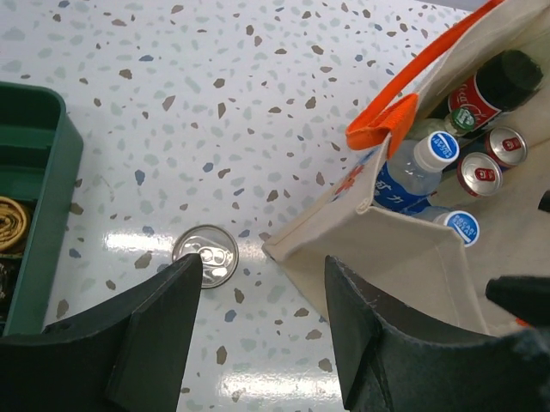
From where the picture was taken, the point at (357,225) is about 22.0cm away.
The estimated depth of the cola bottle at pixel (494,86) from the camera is 34.1cm.
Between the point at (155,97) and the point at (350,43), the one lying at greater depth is the point at (350,43).
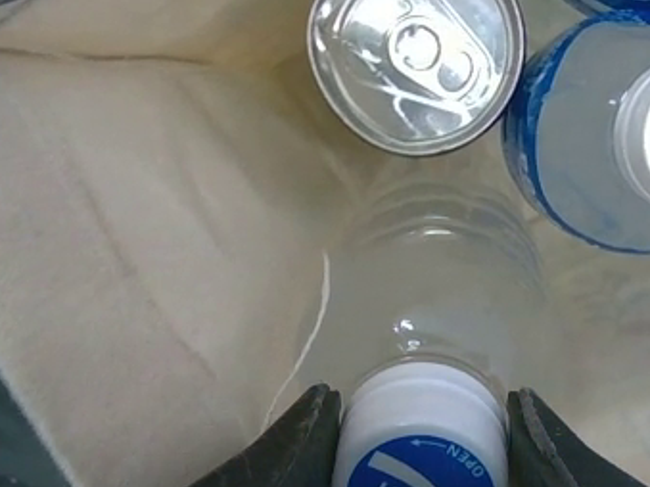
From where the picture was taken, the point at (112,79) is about 15.7cm away.
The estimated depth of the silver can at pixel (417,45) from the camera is 19.4cm.
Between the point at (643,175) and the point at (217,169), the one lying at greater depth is the point at (217,169).
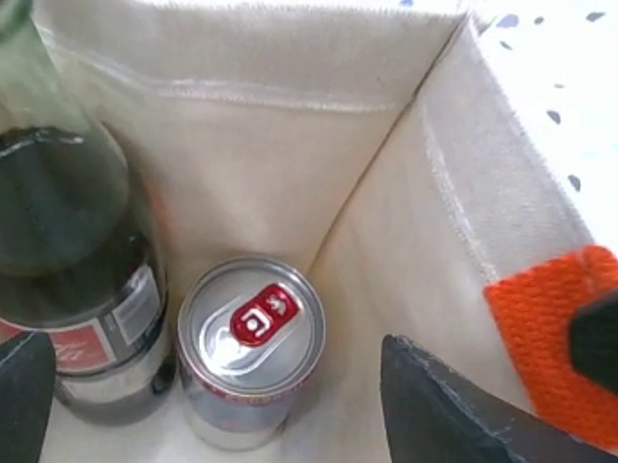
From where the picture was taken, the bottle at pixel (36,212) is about 16.8cm away.
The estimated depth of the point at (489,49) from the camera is 14.4cm.
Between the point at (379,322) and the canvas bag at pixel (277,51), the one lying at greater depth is the point at (379,322).
